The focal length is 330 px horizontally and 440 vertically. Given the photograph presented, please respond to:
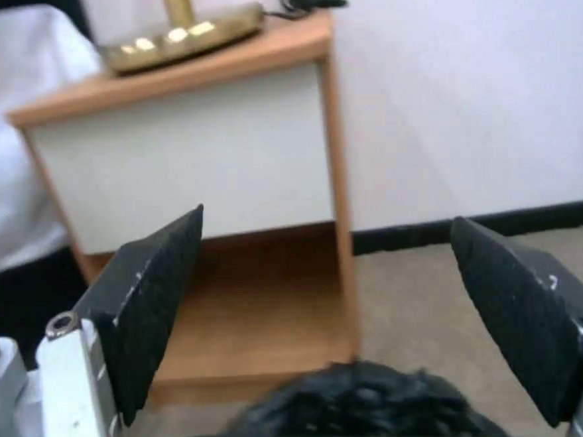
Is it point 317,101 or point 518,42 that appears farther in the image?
point 518,42

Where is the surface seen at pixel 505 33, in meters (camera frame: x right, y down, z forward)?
(0.390, -0.254, 0.581)

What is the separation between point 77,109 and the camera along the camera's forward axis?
14.43 inches

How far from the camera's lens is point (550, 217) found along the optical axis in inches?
28.26

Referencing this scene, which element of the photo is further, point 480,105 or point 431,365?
point 480,105

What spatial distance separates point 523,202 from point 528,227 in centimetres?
5.2

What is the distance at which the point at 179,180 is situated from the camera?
40.3cm

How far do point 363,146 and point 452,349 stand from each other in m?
0.349

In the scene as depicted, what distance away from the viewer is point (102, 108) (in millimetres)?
367

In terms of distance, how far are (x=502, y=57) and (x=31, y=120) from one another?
74.3 cm

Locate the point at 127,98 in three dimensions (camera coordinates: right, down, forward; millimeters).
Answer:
(-177, -97, 355)

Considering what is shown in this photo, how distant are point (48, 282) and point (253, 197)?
0.381m

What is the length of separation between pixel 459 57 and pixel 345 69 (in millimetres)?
215

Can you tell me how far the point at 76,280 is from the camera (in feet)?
1.904

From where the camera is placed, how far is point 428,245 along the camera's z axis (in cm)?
78.1

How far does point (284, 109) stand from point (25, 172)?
384 mm

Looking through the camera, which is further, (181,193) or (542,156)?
(542,156)

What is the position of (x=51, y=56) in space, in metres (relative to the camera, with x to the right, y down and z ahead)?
(-0.402, -0.204, 0.553)

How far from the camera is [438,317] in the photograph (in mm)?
627

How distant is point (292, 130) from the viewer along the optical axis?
0.362 m

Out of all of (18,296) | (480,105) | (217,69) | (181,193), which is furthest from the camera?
(480,105)

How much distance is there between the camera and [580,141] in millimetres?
645

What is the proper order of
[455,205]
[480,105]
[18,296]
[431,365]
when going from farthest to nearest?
1. [455,205]
2. [480,105]
3. [431,365]
4. [18,296]
